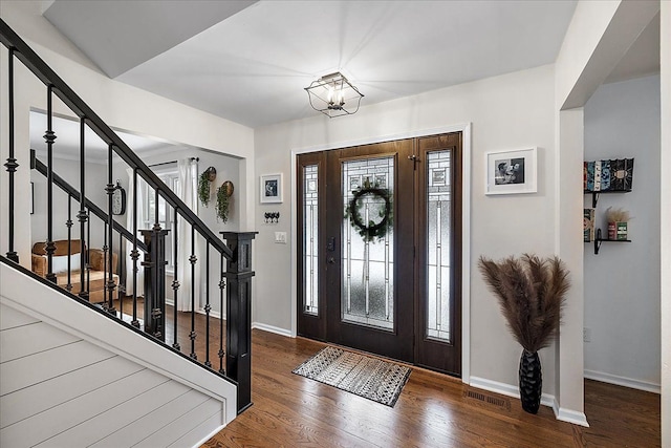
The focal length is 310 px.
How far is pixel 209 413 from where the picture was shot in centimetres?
192

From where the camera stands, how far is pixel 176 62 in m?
2.26

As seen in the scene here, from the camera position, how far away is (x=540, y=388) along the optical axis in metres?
2.15

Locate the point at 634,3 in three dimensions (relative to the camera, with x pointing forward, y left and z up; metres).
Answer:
(1.14, -1.11, 0.81)

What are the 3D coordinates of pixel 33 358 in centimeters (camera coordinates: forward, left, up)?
(119, 117, -52)

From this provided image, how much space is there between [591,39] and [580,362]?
194 centimetres

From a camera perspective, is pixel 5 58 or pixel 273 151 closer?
pixel 5 58

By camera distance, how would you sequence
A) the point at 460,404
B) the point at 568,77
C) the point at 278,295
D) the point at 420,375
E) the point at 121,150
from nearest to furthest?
the point at 121,150 < the point at 568,77 < the point at 460,404 < the point at 420,375 < the point at 278,295

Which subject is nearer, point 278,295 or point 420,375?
point 420,375

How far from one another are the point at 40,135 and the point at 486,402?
20.1 feet

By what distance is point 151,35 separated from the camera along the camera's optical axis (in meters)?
2.02

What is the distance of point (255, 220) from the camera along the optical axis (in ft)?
12.6

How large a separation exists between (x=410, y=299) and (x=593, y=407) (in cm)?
148

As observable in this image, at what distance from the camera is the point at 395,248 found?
291cm

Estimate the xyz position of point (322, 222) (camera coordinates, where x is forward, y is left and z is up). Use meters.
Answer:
(3.34, 0.14, 0.01)

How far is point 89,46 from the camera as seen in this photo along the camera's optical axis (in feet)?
7.28

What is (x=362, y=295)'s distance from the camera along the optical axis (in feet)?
10.3

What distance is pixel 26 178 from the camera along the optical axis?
1.99 meters

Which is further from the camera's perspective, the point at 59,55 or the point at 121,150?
the point at 59,55

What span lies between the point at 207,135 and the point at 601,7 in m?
3.19

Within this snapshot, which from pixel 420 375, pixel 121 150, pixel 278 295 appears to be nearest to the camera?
pixel 121 150

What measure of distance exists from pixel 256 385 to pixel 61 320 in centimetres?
163

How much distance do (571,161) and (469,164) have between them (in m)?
0.68
